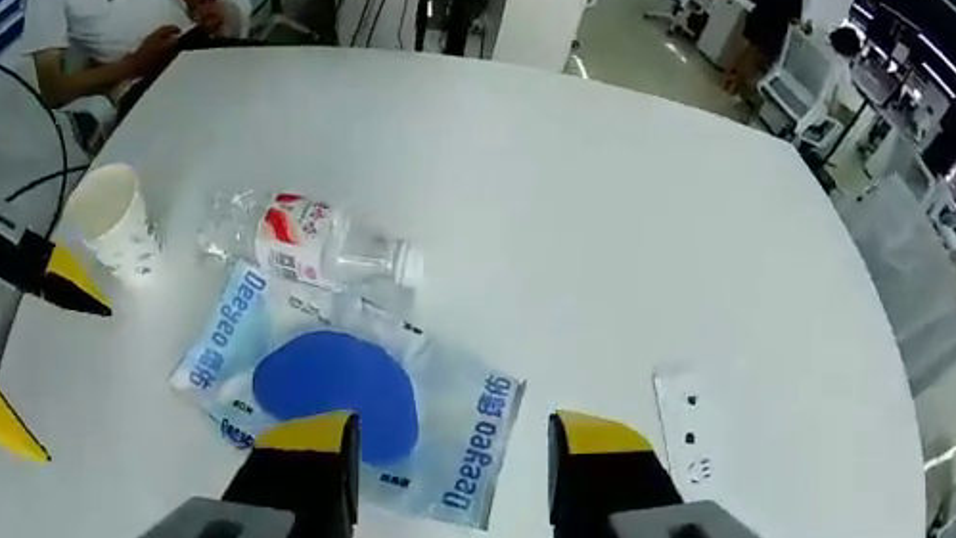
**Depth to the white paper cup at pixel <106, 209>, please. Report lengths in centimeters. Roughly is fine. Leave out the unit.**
23

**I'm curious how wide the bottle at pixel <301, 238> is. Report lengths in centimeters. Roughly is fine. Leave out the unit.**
6

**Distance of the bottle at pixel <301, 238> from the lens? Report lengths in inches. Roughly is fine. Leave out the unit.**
10

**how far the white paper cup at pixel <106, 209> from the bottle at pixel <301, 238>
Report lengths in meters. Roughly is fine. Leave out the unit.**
0.17

